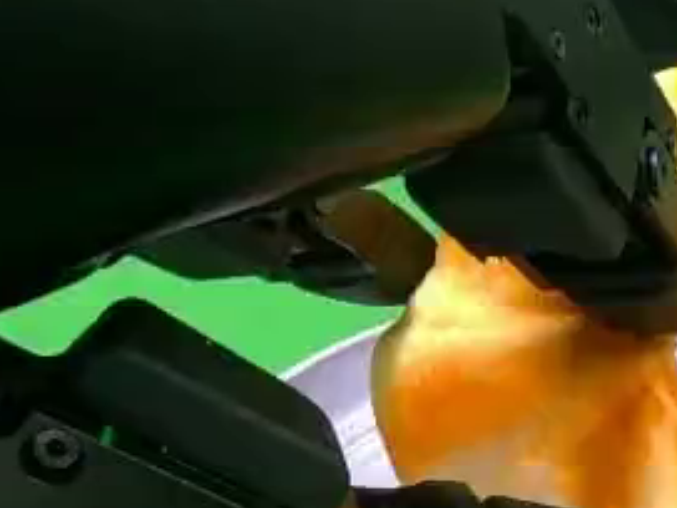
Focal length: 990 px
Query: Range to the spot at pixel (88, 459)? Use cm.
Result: 8.8 centimeters
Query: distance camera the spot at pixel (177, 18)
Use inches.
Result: 2.6 inches
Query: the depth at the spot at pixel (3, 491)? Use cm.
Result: 8.6 centimeters
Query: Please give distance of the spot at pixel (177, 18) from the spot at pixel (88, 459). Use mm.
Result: 40 millimeters
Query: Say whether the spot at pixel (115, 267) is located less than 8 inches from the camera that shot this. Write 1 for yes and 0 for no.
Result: 0
